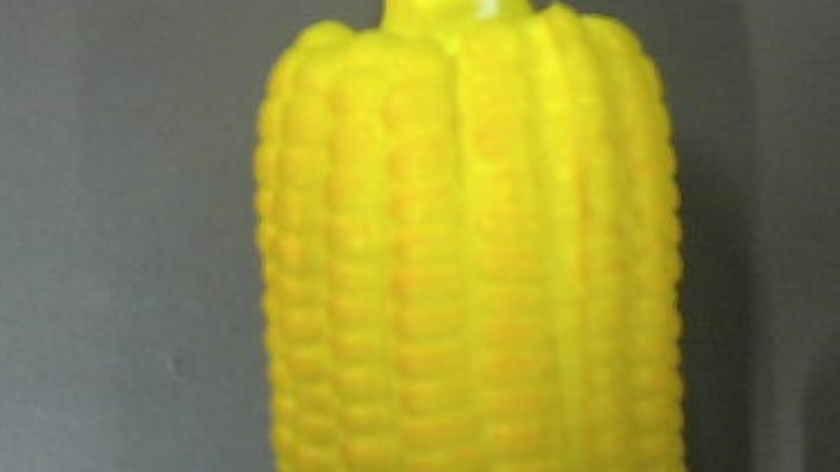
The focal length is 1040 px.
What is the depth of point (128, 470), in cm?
15.5
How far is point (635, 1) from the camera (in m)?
0.150
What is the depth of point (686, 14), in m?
0.151
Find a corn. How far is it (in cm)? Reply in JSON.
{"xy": [472, 329], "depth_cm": 11.0}
